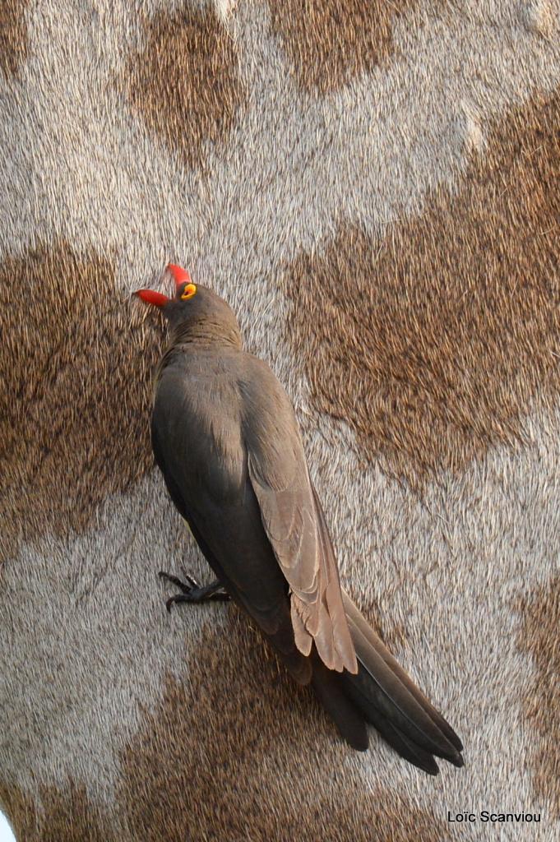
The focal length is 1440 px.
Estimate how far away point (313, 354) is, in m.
0.518
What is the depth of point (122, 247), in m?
0.517
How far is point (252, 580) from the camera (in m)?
0.495
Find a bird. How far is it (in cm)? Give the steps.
Position in the image: (270, 525)
Edge pixels: (147, 289), (429, 773)
Size in the image = sqrt((429 - 147)^2 + (773 - 289)^2) = 560 px
Physical size: about 19.5 cm
Depth = focal length * physical size / size in the image = 1440 * 19.5 / 560 = 50.1 cm
